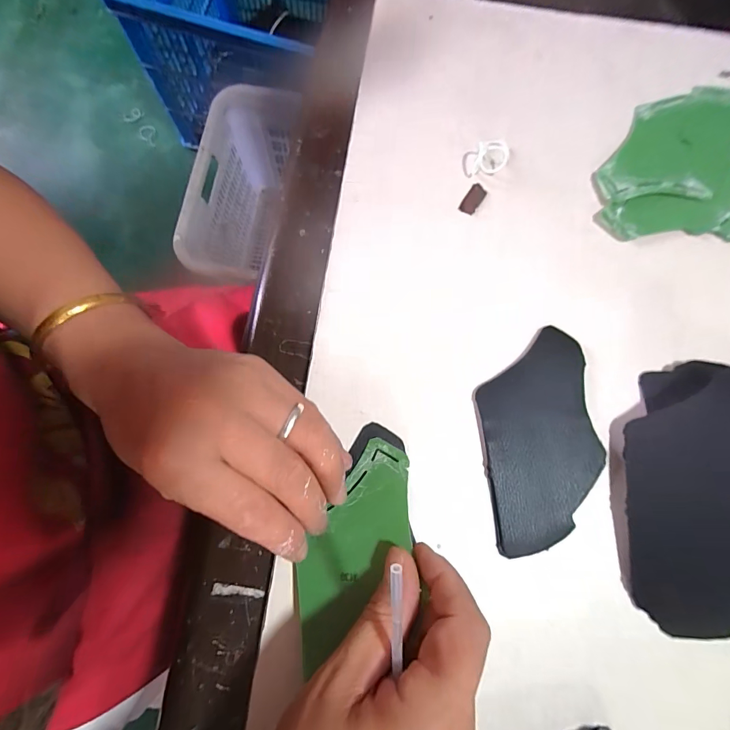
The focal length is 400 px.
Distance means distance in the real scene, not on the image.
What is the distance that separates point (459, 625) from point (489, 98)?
0.325 meters

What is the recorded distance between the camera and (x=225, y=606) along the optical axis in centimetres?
21.5

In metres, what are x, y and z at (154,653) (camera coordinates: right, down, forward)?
(-0.158, 0.216, 0.297)

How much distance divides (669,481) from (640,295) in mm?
116

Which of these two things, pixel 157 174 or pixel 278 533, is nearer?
pixel 278 533

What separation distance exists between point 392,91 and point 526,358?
0.690ft

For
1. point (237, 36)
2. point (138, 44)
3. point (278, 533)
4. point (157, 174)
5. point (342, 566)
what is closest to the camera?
point (278, 533)

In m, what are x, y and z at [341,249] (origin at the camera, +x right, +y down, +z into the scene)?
(-0.015, -0.075, 0.259)

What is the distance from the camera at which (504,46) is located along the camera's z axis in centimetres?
29.8

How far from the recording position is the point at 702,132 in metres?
0.279

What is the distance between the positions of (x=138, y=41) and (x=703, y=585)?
1257 mm

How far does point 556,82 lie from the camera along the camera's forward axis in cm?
29.1

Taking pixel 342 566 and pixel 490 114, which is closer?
pixel 342 566

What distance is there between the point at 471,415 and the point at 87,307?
22.1cm

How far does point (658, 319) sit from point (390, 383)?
17.8 cm

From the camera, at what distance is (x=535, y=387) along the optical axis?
0.778 ft

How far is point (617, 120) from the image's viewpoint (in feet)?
0.922

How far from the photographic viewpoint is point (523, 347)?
9.67 inches

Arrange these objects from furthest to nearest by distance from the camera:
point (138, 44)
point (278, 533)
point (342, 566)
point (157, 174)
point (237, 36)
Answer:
point (157, 174) > point (138, 44) > point (237, 36) > point (342, 566) > point (278, 533)

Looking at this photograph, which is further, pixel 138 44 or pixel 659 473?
pixel 138 44

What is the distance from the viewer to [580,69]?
293 mm

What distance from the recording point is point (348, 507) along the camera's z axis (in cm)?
21.5

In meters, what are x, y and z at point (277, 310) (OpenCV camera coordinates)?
(-0.056, -0.035, 0.255)
